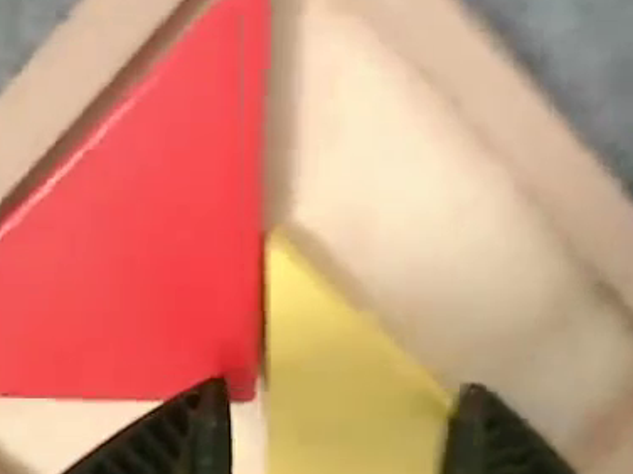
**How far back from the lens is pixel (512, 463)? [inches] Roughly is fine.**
That's 4 in.

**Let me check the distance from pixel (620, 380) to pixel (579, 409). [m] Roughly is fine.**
That's roughly 0.01 m.

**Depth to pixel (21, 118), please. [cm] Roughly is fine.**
11 cm or so.

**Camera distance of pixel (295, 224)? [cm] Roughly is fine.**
It's 13 cm away.

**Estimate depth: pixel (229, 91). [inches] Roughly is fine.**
5 in, roughly.

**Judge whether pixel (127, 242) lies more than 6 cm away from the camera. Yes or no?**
Yes.

